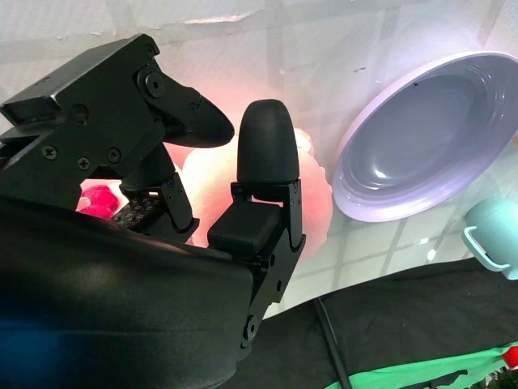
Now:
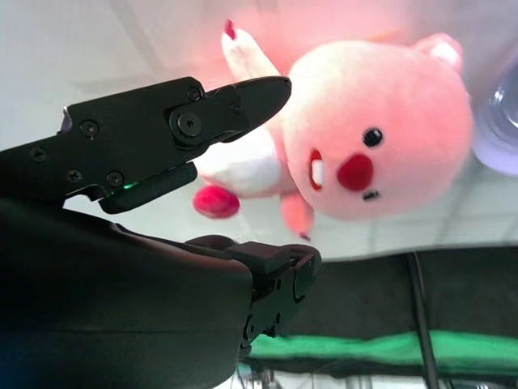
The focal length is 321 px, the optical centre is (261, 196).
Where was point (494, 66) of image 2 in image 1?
[338, 146]
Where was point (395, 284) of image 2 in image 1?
[310, 337]
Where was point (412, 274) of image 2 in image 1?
[322, 324]
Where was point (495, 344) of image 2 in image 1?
[401, 371]
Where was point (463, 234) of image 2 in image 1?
[352, 276]
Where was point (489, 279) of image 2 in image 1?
[383, 312]
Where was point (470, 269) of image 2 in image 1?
[368, 307]
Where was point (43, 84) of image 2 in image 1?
out of view
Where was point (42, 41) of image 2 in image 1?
out of view
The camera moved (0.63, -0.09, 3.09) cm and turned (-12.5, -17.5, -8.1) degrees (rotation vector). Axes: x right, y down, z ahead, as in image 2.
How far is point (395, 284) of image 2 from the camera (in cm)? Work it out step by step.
In image 1: (310, 337)
Lens distortion: small
Without the rotation = (310, 337) rotated by (12.5, 17.5, 8.1) degrees = (394, 280)
Shift in y = 280 - 284 = -4 px, too small to triangulate
Depth: about 87.5 cm
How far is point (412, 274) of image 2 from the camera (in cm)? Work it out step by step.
In image 1: (322, 324)
Lens distortion: small
Without the rotation = (322, 324) rotated by (12.5, 17.5, 8.1) degrees = (410, 271)
Shift in y = 271 - 274 = -3 px, too small to triangulate
Depth: about 85.7 cm
